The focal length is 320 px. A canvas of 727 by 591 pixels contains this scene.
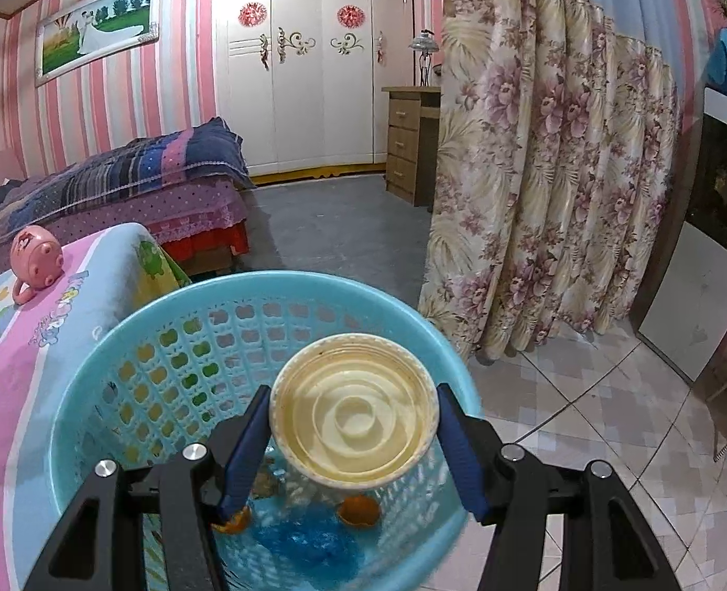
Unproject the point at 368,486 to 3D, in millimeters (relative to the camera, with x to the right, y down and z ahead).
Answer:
(2, 62, 91)

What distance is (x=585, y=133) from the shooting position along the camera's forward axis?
491mm

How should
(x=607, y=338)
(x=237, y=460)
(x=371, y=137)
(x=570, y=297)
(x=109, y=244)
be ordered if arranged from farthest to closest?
(x=371, y=137), (x=607, y=338), (x=570, y=297), (x=109, y=244), (x=237, y=460)

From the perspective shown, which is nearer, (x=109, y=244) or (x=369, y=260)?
(x=109, y=244)

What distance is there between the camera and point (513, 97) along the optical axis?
40.4 centimetres

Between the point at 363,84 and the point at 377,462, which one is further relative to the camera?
the point at 363,84

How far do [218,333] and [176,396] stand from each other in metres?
0.07

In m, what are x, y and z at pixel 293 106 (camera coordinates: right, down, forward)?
(-0.509, -1.421, 2.092)

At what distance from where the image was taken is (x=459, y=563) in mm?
433

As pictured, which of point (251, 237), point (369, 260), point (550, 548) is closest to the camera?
point (550, 548)

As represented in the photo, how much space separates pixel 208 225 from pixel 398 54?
2.24m

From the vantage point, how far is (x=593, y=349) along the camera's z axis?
0.88 metres

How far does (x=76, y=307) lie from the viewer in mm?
228

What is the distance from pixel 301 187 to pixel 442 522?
238.0 centimetres

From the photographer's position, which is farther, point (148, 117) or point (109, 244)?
point (148, 117)

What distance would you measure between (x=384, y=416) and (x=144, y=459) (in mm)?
214

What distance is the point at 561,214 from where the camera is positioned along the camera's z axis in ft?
1.92

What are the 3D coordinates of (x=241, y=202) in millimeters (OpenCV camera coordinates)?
(-407, -315, 1006)

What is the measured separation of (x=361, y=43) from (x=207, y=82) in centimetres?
137.2

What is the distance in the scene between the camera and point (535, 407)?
0.71m

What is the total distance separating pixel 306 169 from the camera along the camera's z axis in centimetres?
240.4

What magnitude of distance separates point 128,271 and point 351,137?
243.4 cm

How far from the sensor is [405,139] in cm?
179.8
